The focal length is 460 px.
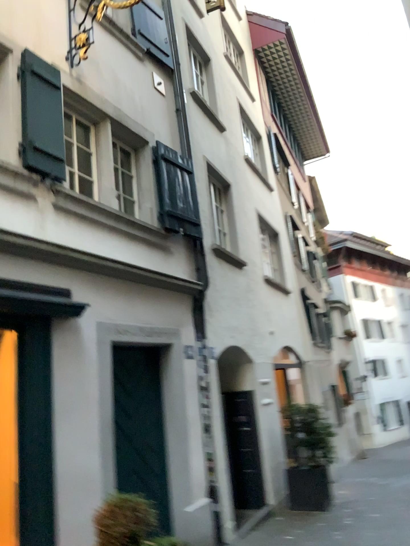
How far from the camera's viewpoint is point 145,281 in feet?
16.2

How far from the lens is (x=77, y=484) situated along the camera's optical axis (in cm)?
360

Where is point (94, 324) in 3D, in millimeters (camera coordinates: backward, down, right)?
(-4121, 513, -989)

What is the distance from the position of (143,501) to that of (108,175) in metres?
3.23

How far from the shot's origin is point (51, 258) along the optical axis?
12.6 feet

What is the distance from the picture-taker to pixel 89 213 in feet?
14.4

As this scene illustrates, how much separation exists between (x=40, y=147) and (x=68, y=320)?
149cm

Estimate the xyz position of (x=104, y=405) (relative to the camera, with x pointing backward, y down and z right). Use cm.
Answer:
(-406, 122, -88)

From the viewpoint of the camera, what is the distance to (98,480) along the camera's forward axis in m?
3.79

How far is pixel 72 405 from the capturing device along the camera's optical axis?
3.71 metres

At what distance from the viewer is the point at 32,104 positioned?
3969mm

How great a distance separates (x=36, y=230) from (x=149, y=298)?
1.58m

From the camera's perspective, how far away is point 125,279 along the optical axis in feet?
15.3

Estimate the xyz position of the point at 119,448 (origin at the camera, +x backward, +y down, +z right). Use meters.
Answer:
(-4.02, 1.58, -0.74)

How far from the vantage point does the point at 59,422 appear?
3.58 m
